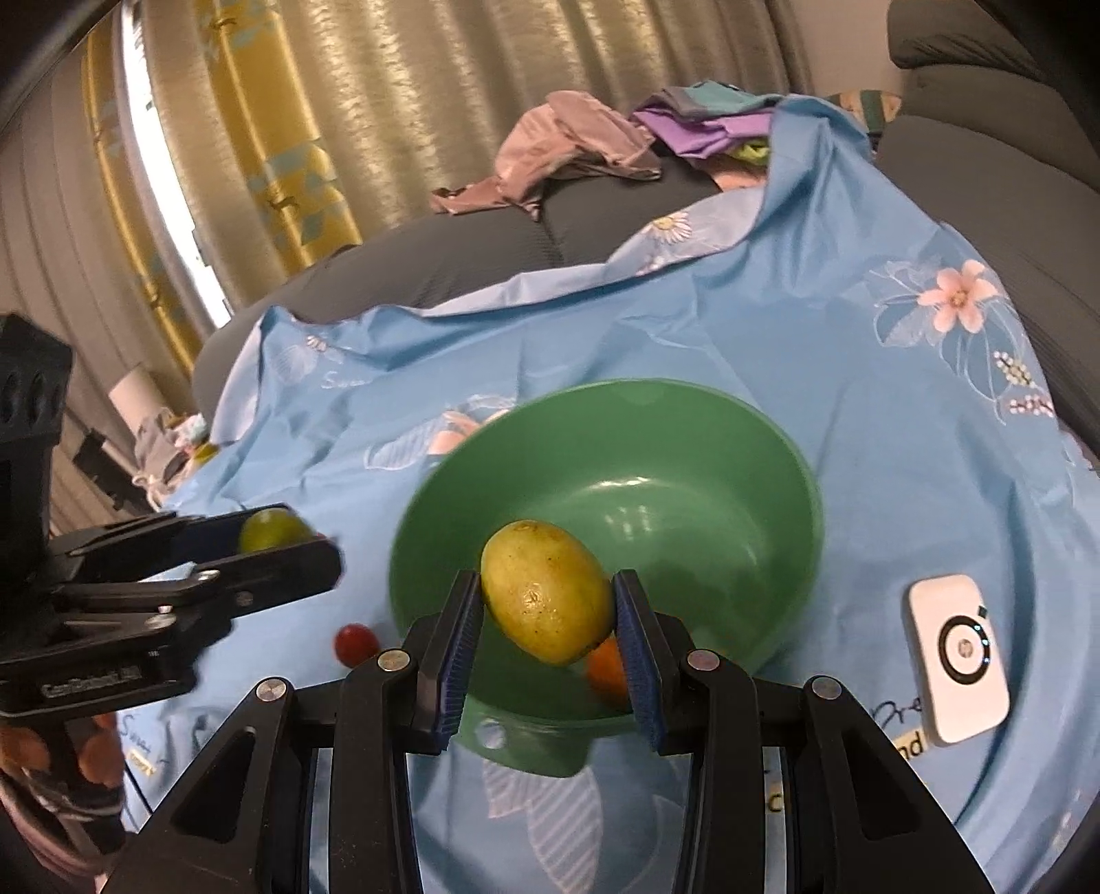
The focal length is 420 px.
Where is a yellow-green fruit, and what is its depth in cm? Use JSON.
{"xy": [548, 591], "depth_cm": 10.3}
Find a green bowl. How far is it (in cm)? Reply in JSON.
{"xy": [681, 485], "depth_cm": 26.2}
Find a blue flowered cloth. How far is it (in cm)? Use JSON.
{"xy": [823, 302], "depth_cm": 42.5}
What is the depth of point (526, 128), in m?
0.514
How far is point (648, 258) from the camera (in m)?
0.509
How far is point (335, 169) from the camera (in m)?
0.782
